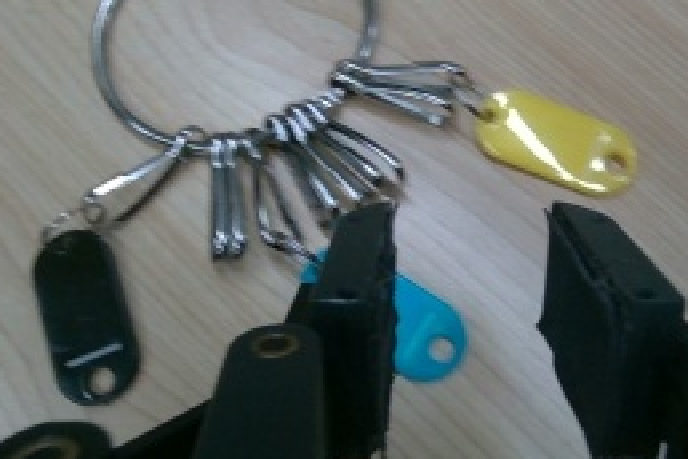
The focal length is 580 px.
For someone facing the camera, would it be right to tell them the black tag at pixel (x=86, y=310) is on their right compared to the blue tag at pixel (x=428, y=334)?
Yes
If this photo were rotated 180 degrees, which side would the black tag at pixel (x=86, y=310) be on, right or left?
Right
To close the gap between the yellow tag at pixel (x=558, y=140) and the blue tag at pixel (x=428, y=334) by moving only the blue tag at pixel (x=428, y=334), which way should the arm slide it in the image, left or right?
Right
